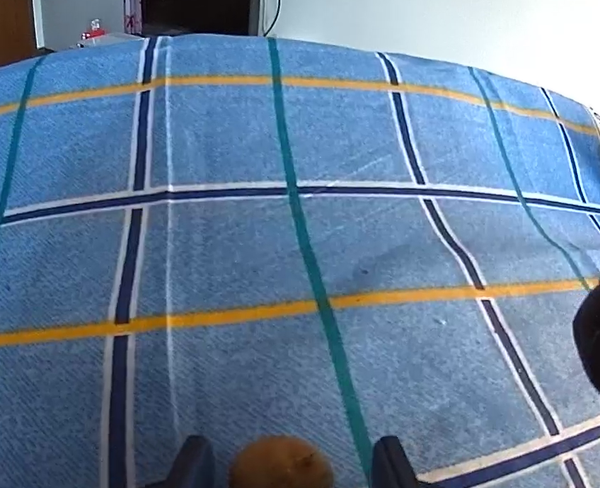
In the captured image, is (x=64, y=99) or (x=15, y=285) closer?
(x=15, y=285)

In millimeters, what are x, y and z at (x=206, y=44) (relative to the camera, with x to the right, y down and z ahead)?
(-59, -133, 257)

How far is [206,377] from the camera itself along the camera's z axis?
0.138m

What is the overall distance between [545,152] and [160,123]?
0.271 metres

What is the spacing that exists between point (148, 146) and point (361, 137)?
12.2 cm

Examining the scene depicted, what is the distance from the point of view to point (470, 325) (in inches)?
6.79

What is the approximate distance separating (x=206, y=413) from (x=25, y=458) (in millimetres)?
63

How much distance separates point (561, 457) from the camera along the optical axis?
125 millimetres

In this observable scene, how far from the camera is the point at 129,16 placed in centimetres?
192.4

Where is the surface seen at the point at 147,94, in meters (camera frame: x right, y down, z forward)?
(-0.087, -0.091, 0.233)

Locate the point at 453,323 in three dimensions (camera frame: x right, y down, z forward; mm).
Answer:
(65, 31, 172)

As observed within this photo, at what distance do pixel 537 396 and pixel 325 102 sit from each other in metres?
0.199

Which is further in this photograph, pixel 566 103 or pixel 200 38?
pixel 566 103

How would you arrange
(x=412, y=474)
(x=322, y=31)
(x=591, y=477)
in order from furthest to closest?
(x=322, y=31) > (x=591, y=477) > (x=412, y=474)

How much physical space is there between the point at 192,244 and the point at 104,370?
0.242 feet

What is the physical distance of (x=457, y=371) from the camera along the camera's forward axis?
153 millimetres

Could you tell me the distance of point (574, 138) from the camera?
30.8cm

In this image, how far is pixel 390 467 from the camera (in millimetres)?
89

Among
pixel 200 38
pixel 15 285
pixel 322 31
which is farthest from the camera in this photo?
pixel 322 31

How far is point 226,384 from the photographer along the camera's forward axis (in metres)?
0.137

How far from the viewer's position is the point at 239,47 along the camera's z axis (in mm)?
260

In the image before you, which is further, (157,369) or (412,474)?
(157,369)
